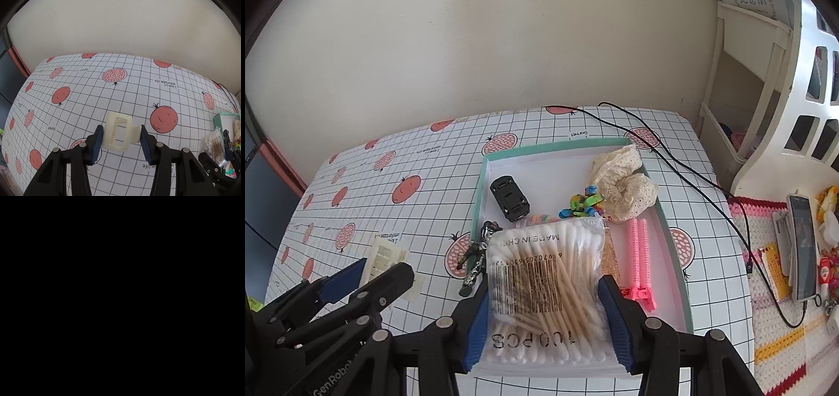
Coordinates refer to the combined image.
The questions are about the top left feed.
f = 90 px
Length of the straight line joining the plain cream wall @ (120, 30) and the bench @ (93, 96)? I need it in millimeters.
287

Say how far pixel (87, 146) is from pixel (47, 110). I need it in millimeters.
238

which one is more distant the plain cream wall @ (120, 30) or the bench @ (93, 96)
plain cream wall

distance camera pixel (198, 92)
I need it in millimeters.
215

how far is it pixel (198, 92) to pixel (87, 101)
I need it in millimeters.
334

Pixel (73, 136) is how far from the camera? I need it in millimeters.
177

